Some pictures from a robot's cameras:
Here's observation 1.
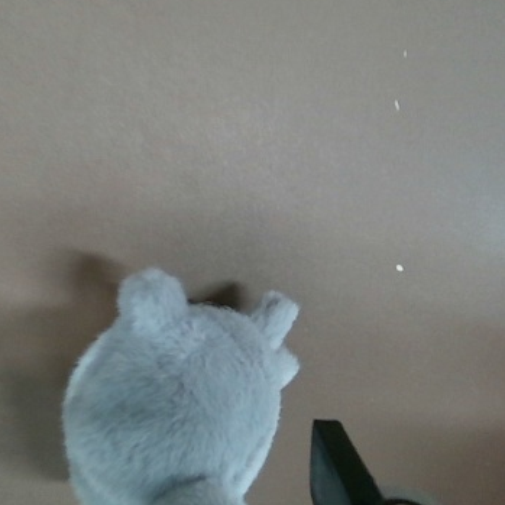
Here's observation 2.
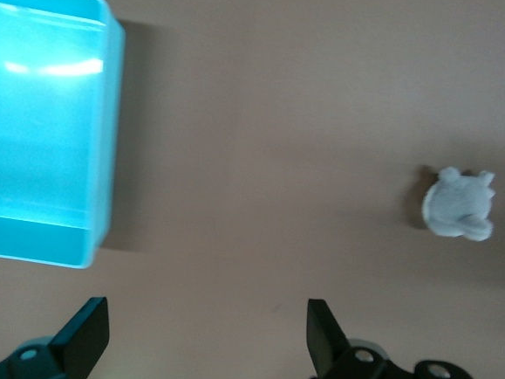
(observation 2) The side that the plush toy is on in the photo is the right.
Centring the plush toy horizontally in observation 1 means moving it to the right.
